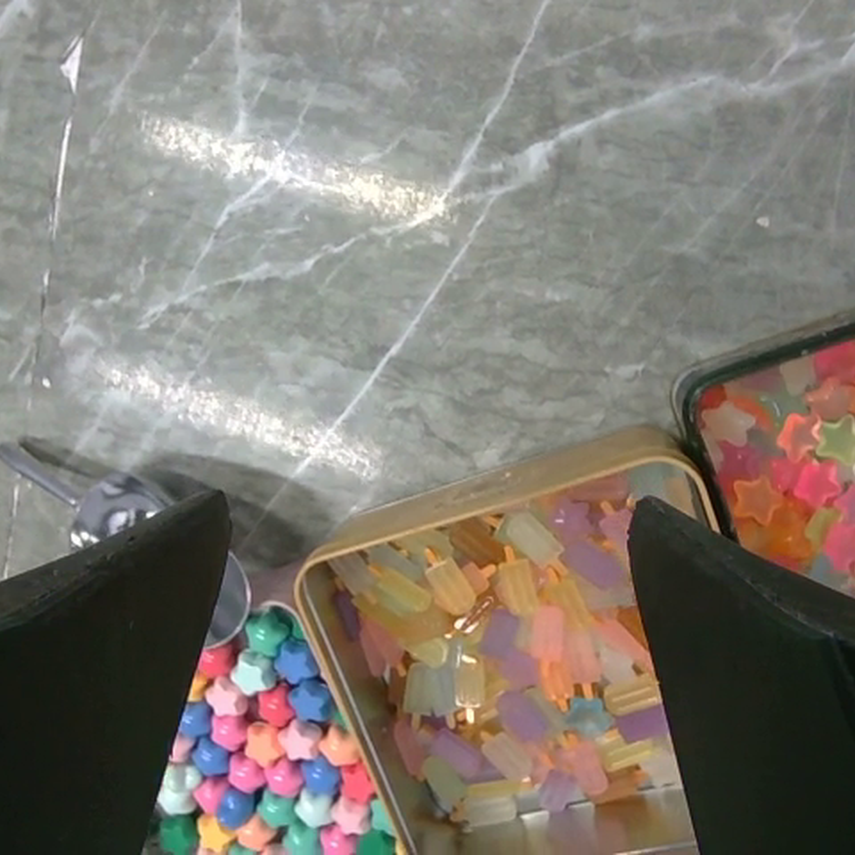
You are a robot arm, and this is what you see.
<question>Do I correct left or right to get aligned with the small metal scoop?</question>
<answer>Left</answer>
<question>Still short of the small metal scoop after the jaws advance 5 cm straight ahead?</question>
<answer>Yes</answer>
